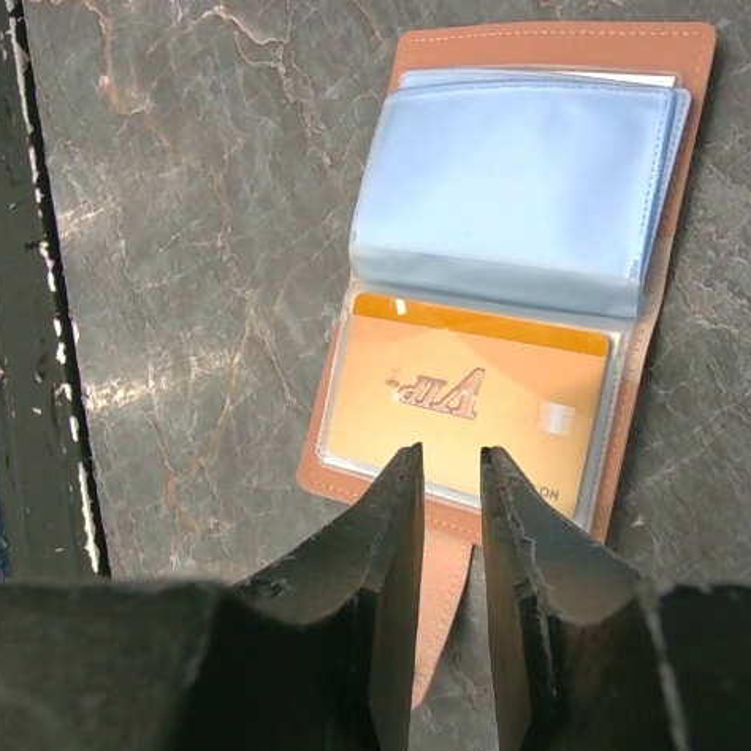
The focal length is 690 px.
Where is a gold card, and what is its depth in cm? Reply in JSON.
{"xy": [458, 379], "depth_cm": 20.8}
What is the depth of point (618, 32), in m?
0.194
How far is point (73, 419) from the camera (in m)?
0.294
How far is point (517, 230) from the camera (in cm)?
19.9
